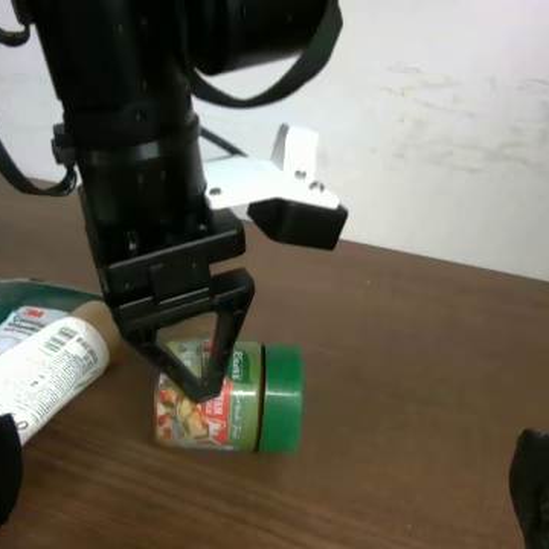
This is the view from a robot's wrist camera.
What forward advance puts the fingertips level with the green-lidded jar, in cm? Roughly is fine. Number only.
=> 15
